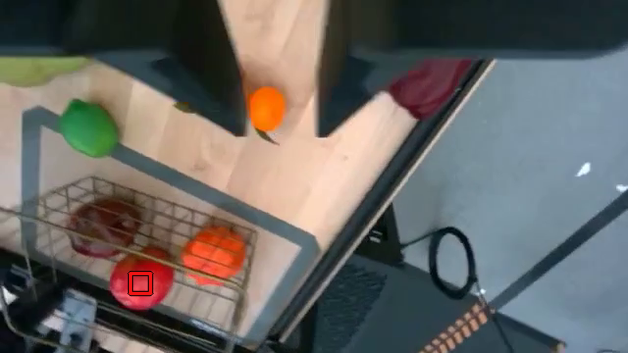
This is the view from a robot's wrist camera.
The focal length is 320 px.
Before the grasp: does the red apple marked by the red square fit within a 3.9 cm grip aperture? No
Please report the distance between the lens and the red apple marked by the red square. In this image, the depth of the red apple marked by the red square is roughly 42.2 cm.
